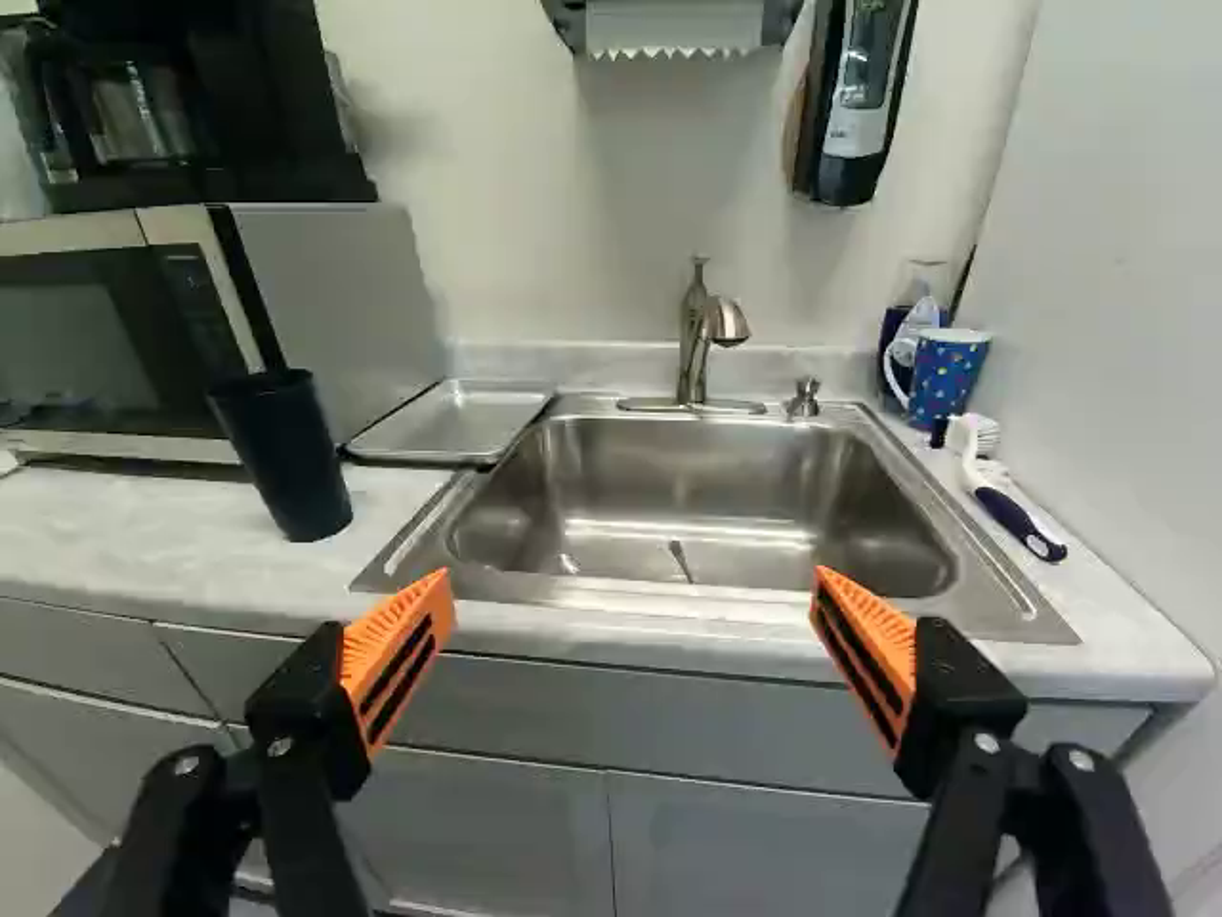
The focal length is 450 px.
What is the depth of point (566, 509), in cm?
79.5
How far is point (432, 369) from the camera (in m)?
0.824
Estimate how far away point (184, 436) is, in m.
0.551
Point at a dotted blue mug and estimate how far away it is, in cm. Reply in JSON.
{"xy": [951, 354], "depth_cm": 60.9}
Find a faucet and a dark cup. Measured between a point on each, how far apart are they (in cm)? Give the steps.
Faucet: at (711, 319), depth ≈ 57.8 cm
Dark cup: at (270, 411), depth ≈ 40.0 cm
Offset across the image ≈ 44.9 cm
Depth offset = 57.8 − 40.0 = 17.8 cm
Straight-line distance = √(offset across the image² + depth offset²) = √(44.9² + 17.8²) = 48.3 cm
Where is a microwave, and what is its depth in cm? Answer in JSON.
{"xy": [134, 310], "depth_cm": 46.9}
